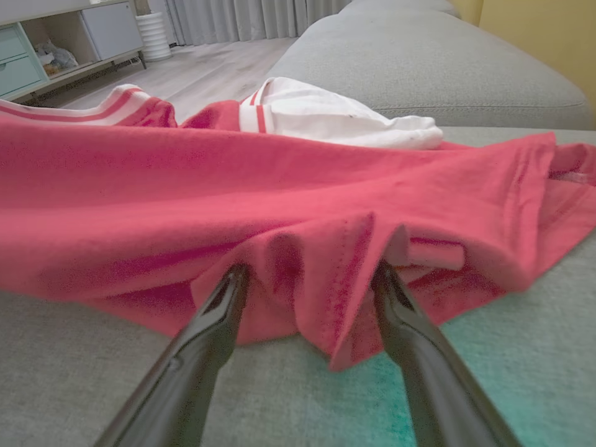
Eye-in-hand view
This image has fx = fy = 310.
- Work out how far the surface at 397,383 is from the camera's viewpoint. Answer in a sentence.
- The range from the camera to the surface at 397,383 is 9.5 centimeters.
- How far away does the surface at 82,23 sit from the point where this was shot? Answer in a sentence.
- The surface at 82,23 lies at roughly 210.2 centimeters from the camera.
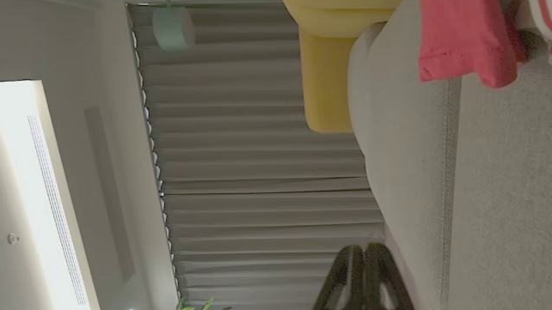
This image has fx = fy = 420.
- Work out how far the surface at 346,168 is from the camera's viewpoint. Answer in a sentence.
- The range from the camera to the surface at 346,168 is 377.1 centimeters.
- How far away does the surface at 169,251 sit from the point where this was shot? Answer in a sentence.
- The surface at 169,251 lies at roughly 409.9 centimeters from the camera.
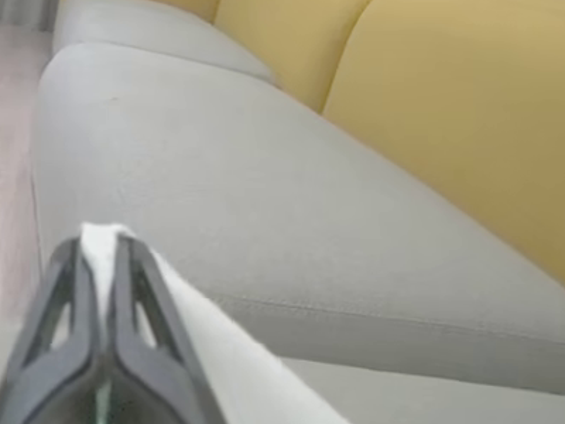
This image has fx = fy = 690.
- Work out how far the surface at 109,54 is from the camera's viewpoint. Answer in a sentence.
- The range from the camera to the surface at 109,54 is 135.6 centimeters.
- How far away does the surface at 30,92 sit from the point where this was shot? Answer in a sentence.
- The surface at 30,92 lies at roughly 224.0 centimeters from the camera.
